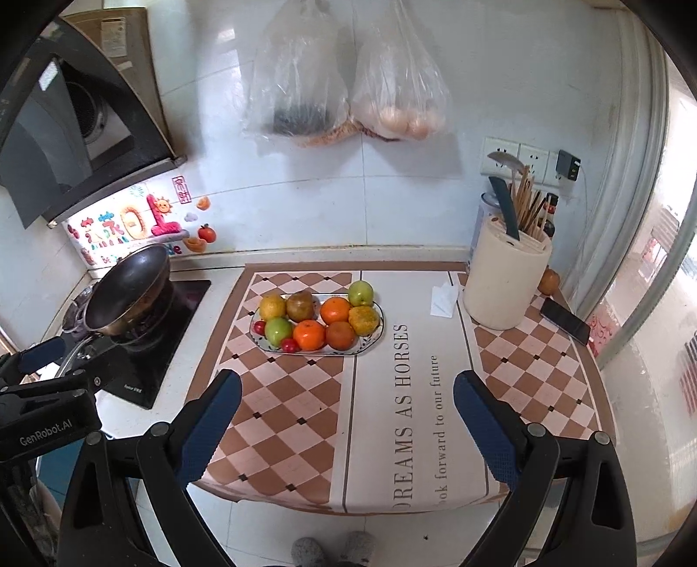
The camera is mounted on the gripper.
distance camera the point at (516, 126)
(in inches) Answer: 15.8
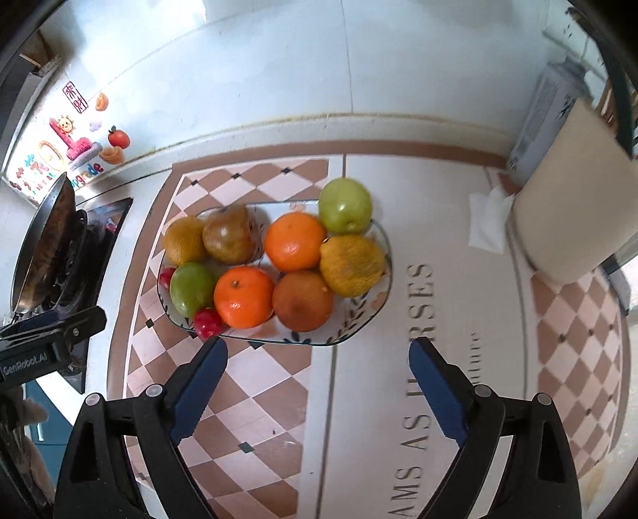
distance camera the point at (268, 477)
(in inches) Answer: 7.4
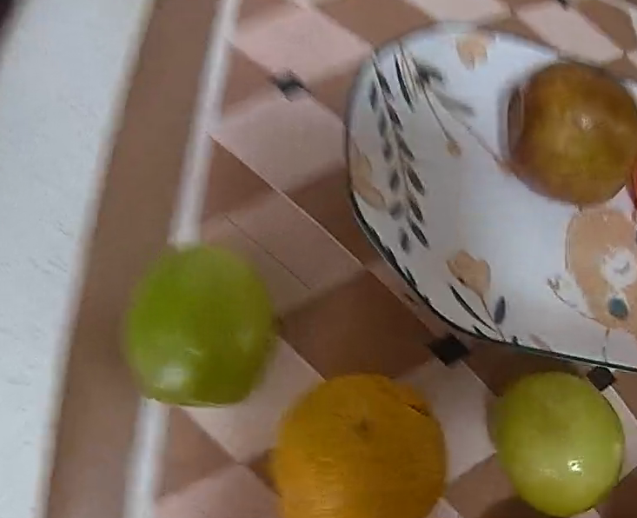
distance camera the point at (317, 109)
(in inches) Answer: 10.0
